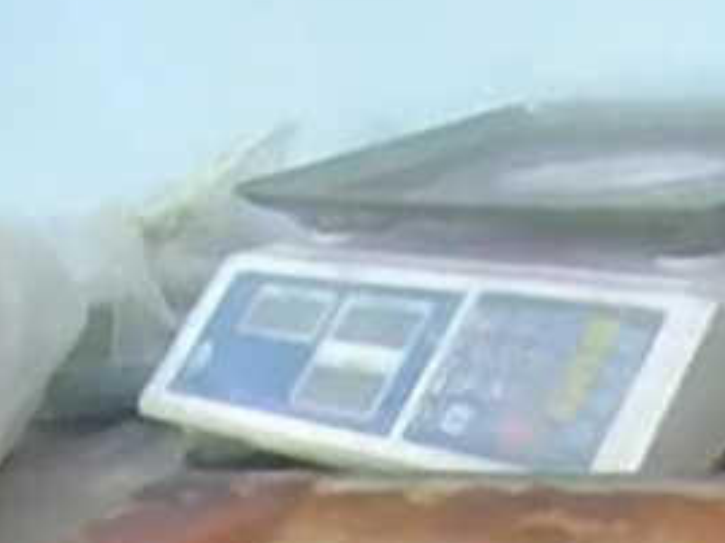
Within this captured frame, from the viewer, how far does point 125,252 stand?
1.036m

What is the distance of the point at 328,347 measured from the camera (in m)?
0.786

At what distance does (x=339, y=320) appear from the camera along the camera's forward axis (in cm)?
78.9

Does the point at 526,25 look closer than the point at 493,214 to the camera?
No

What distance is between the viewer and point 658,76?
51.43 inches

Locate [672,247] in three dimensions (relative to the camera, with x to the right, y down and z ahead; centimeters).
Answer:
(13.2, -1.0, 71.0)

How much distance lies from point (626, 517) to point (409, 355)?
21.3 cm

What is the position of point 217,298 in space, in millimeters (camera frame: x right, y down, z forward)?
(-77, 15, 891)

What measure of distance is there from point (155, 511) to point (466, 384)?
146 millimetres

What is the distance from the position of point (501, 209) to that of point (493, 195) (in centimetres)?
2.4

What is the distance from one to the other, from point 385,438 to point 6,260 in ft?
0.898

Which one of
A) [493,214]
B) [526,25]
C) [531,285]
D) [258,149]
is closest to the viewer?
[531,285]

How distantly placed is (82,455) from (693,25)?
0.639m

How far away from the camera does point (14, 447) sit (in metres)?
0.919

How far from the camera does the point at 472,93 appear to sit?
121.2cm

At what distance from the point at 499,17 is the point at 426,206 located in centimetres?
37.6

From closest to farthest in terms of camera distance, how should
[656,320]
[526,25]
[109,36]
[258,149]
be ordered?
[656,320]
[109,36]
[258,149]
[526,25]

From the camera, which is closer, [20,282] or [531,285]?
[531,285]

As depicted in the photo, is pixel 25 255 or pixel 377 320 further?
pixel 25 255

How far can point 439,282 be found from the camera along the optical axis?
0.762 meters

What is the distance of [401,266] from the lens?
805 mm

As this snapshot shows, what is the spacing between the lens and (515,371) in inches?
27.03

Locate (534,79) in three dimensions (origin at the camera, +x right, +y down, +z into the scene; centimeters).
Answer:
(12.8, -14.3, 124.7)
